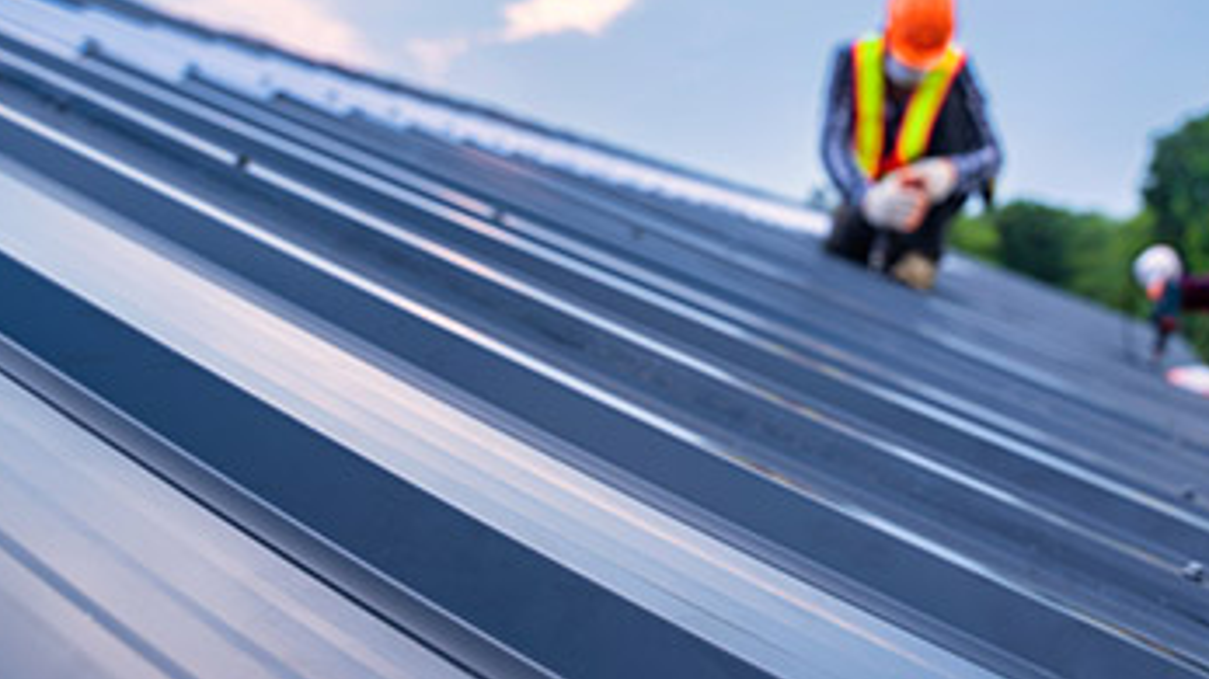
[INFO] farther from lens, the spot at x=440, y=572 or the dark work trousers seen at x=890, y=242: The dark work trousers seen at x=890, y=242
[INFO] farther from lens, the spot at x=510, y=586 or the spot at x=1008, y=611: The spot at x=1008, y=611
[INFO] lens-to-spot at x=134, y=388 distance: 1.156 m
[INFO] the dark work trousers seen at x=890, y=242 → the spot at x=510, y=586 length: 2.608 m
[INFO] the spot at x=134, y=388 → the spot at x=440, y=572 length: 0.357 m
